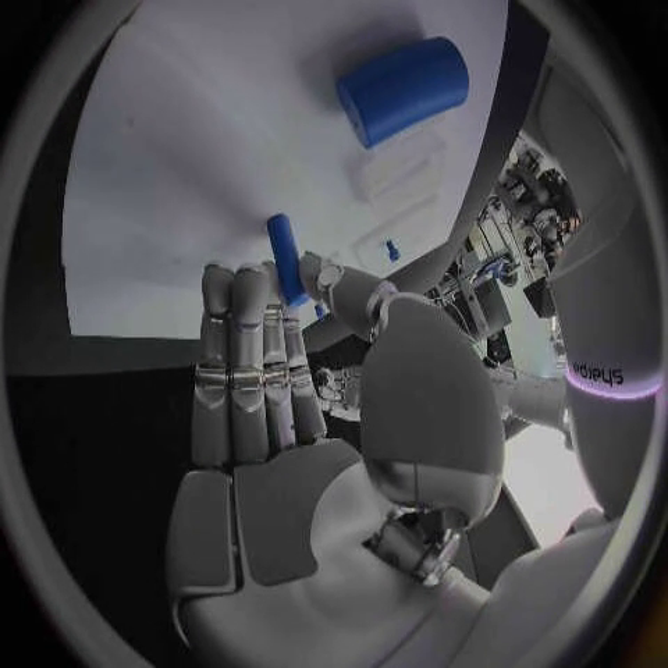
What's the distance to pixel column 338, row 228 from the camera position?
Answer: 16.9 cm
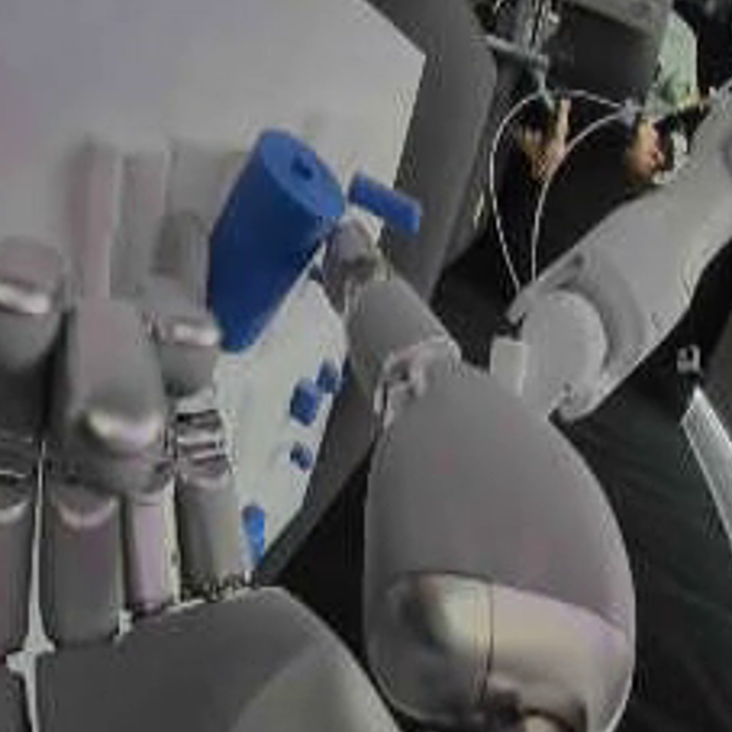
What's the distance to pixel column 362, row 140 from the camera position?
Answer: 25.4 cm
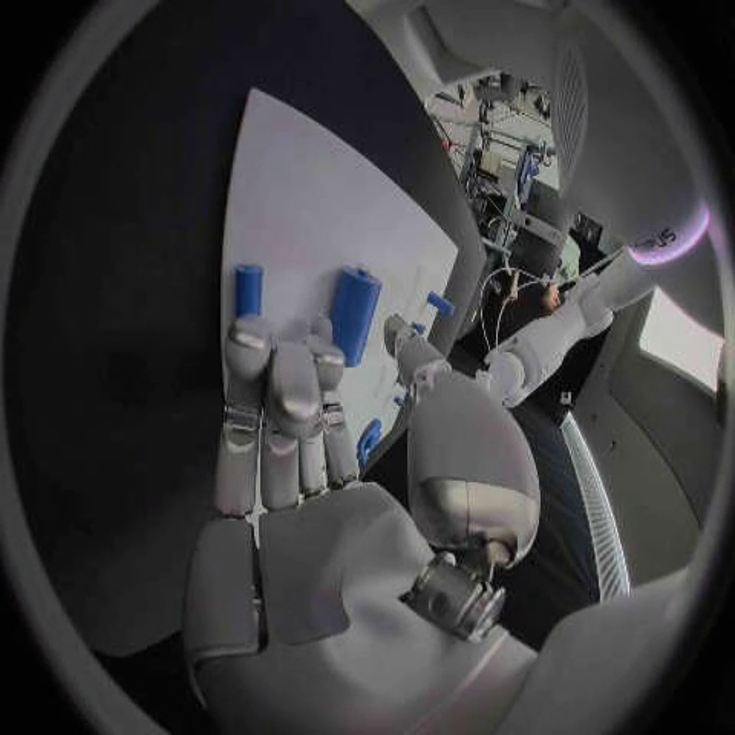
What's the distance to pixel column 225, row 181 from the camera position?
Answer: 7.2 cm
